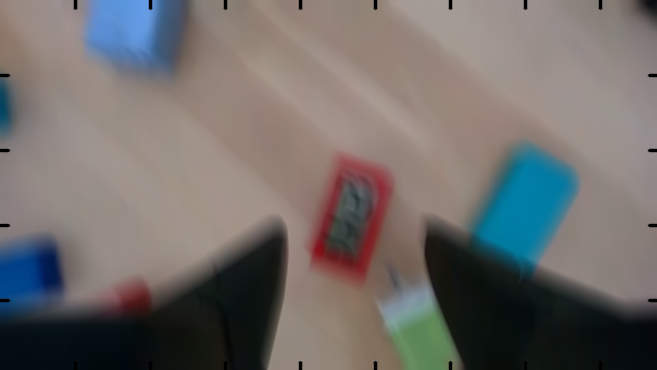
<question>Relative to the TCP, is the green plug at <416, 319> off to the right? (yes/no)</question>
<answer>yes</answer>
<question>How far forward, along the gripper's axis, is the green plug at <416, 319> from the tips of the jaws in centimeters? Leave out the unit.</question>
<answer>4.0</answer>
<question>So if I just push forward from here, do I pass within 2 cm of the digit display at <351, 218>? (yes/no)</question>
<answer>no</answer>
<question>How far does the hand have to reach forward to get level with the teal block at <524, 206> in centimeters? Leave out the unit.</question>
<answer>7.6</answer>
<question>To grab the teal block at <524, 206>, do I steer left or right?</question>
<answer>right</answer>
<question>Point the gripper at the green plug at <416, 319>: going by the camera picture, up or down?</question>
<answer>down</answer>
